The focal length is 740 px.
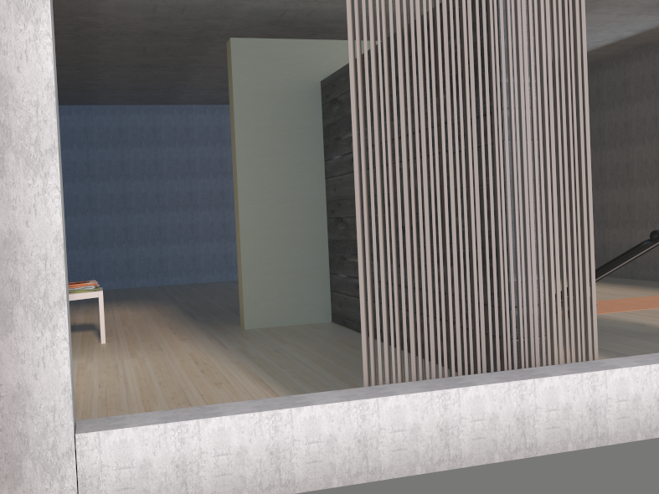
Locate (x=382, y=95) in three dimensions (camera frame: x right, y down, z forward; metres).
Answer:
(0.21, -0.61, 2.97)

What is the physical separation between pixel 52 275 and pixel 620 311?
538 cm

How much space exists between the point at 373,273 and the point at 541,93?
257 centimetres

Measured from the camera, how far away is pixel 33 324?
94.7 inches

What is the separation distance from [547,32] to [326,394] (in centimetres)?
180

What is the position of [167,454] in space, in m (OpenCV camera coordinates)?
(-0.56, 0.71, 2.55)

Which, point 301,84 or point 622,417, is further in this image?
point 301,84

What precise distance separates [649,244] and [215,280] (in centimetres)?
761

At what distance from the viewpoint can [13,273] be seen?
93.8 inches

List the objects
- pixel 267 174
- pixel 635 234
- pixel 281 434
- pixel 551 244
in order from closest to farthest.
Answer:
1. pixel 281 434
2. pixel 551 244
3. pixel 267 174
4. pixel 635 234

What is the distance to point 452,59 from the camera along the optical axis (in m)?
3.07

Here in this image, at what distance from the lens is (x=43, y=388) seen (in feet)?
7.94

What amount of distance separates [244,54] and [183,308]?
10.2 feet

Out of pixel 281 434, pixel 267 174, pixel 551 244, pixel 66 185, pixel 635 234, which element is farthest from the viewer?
pixel 66 185

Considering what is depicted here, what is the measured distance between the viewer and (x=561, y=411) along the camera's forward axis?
302 centimetres

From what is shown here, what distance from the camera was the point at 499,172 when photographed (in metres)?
3.21

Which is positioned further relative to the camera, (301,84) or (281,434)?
(301,84)

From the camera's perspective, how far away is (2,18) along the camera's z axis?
2.35m

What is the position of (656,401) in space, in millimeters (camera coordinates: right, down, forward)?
(1374, 648, 3160)

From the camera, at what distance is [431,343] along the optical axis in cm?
307

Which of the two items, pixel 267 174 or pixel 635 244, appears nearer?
pixel 267 174

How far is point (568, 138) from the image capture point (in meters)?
3.28

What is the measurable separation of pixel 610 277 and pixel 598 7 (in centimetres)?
384
